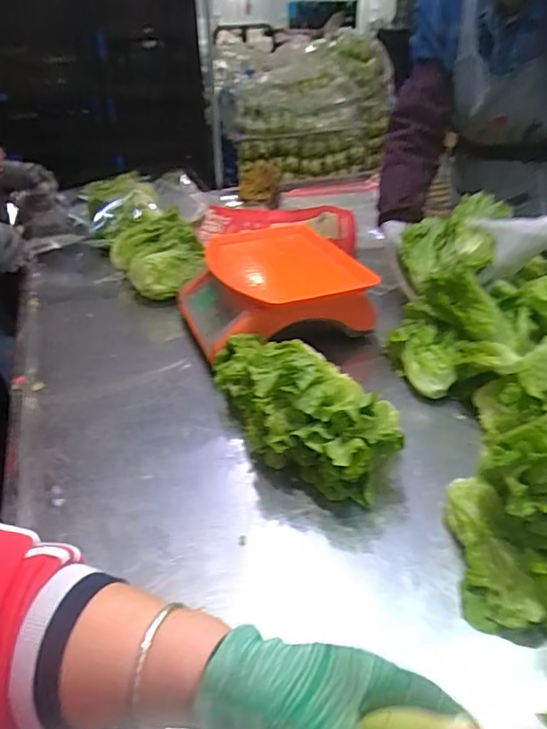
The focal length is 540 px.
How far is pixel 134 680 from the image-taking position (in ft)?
0.910

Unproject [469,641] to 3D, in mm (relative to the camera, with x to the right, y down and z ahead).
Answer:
(182, 257, 501)

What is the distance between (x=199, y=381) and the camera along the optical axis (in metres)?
0.850

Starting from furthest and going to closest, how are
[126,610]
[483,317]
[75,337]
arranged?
[75,337] → [483,317] → [126,610]

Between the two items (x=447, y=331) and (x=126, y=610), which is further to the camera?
(x=447, y=331)

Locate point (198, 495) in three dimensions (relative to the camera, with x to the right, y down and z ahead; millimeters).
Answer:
(-91, 158, 652)

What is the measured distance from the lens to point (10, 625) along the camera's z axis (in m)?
0.294

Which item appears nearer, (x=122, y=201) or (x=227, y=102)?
(x=122, y=201)

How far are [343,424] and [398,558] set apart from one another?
0.500 feet

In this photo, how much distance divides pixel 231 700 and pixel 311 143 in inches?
100.45

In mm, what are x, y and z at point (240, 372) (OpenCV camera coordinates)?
(-46, 11, 770)

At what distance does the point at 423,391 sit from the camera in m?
0.795

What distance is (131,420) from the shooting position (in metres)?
0.784

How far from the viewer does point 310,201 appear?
159.4 cm

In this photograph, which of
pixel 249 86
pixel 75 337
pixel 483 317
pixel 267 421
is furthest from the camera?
pixel 249 86

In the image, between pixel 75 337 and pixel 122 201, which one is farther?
pixel 122 201

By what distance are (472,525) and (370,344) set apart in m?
0.429

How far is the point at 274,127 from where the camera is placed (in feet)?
7.714

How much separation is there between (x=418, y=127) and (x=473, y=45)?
0.169m

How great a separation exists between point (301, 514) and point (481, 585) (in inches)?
7.95

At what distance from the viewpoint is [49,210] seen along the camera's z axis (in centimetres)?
136.3

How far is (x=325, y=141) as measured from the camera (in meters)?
2.544

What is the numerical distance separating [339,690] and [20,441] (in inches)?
24.10
